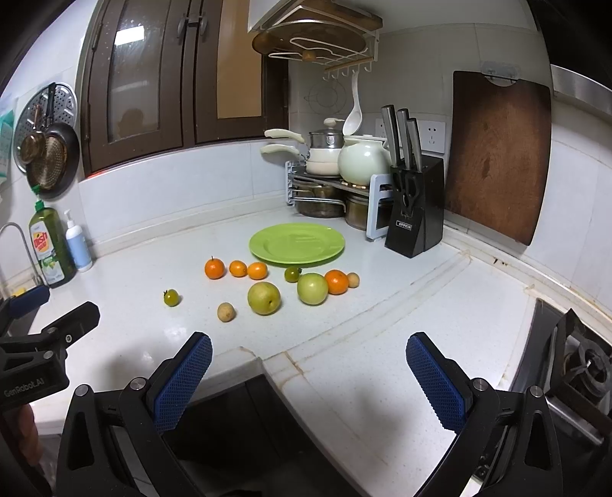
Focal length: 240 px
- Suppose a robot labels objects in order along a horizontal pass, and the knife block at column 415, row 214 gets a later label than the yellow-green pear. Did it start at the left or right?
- left
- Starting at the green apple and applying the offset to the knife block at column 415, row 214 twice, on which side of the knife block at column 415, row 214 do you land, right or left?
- right
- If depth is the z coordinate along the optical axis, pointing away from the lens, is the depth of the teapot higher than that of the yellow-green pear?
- yes
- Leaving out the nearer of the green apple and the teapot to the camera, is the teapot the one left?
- yes
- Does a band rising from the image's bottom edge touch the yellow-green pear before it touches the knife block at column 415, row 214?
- yes
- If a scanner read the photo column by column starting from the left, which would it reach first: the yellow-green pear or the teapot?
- the yellow-green pear
